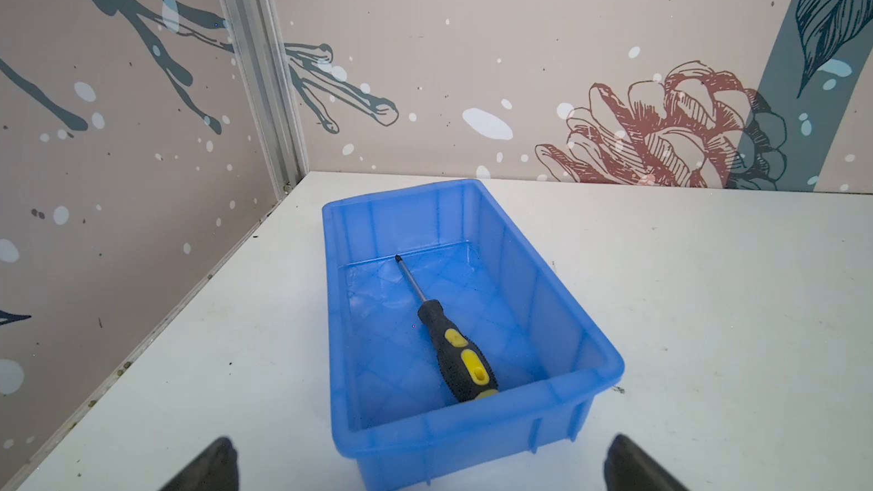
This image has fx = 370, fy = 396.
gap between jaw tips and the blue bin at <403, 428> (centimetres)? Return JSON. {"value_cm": 6.4}
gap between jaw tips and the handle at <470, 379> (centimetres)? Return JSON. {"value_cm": 11.6}
